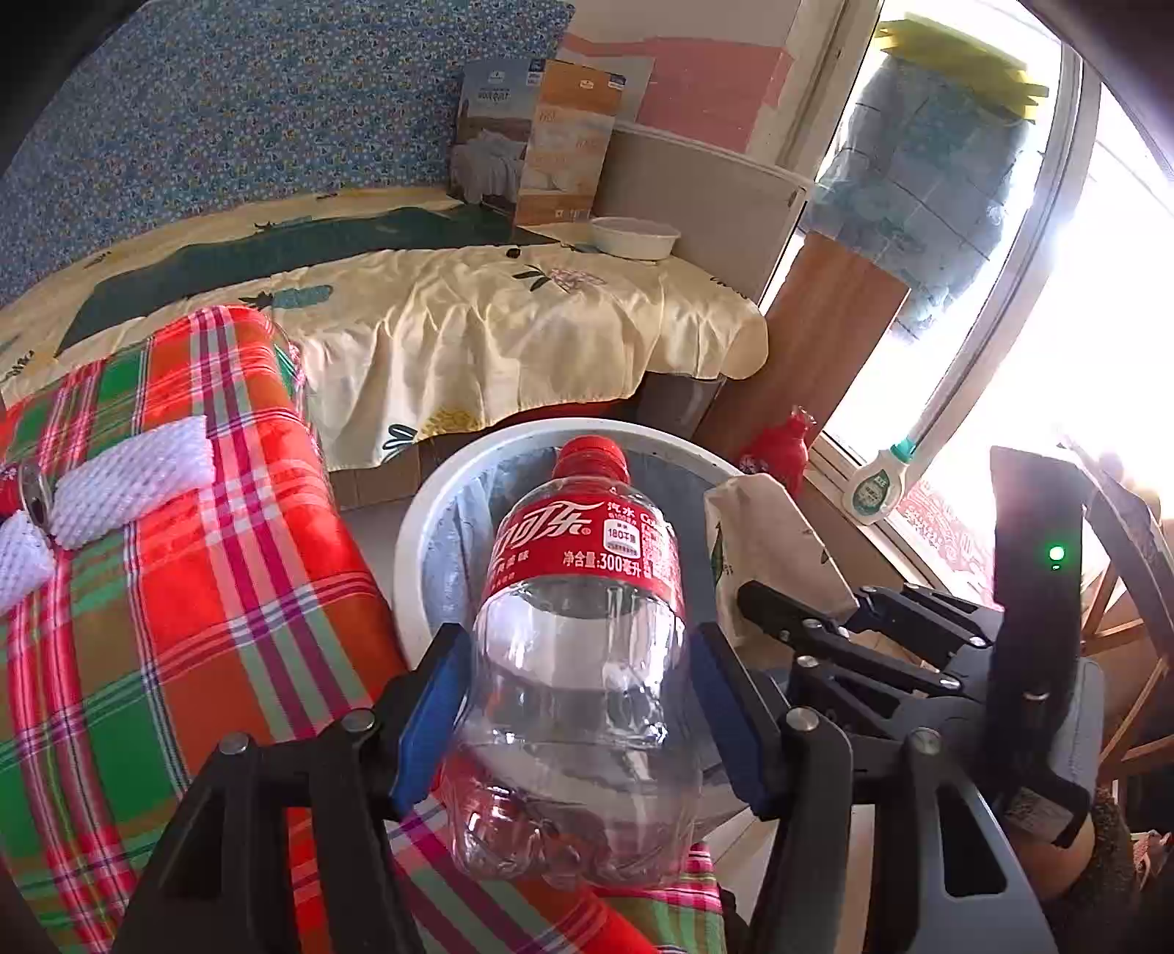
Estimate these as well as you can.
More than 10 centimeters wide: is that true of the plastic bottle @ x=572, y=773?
no
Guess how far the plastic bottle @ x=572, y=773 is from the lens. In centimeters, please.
around 8.3 centimeters
